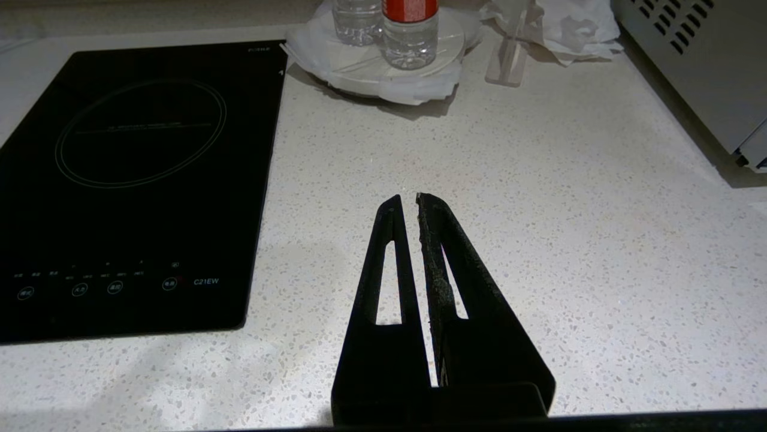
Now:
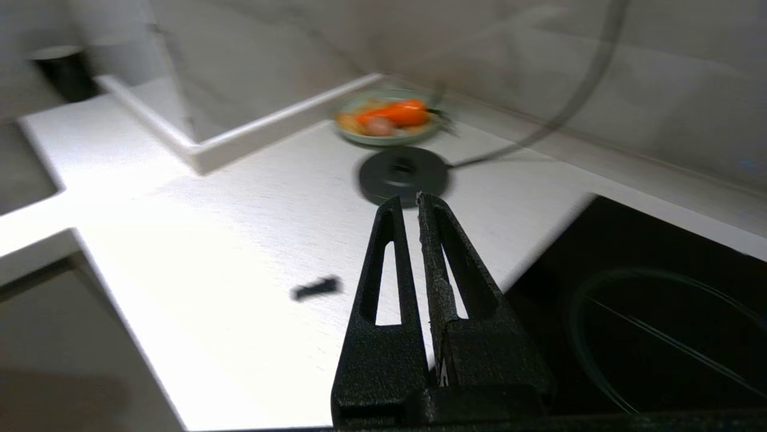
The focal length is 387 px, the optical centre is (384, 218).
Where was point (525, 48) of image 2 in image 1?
out of view
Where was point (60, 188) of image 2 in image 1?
out of view
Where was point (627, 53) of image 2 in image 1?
out of view
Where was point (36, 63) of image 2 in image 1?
out of view
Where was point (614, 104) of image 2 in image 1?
out of view
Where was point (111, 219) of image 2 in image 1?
out of view
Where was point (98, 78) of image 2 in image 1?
out of view
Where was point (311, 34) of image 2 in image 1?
out of view
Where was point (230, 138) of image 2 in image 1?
out of view
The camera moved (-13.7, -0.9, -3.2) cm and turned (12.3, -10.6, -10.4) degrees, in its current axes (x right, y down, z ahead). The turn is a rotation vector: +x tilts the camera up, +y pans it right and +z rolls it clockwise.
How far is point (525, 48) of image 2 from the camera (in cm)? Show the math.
In image 1: out of view, so can't triangulate
Depth ≈ 59.7 cm
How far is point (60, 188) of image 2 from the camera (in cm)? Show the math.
In image 1: out of view, so can't triangulate
Depth ≈ 59.9 cm
